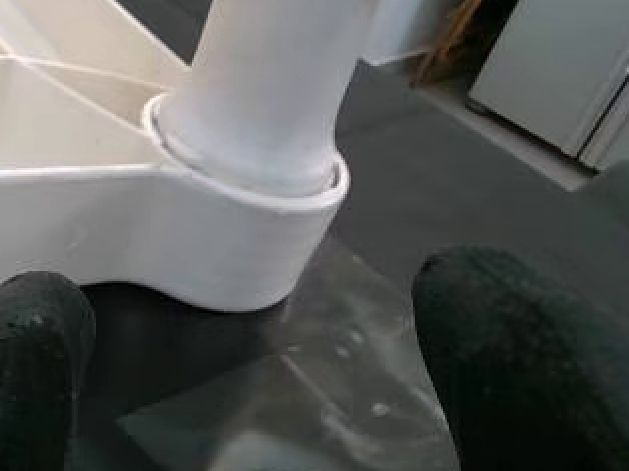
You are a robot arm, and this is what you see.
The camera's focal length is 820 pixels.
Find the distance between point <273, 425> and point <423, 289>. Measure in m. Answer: Somewhere around 0.105 m.
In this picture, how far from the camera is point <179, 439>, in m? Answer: It's 0.181 m away.
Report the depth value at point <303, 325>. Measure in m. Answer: Maybe 0.232 m.
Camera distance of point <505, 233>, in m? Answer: Depth: 0.341 m.
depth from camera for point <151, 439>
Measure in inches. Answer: 7.0 in from the camera.
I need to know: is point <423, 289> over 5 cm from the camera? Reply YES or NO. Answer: YES
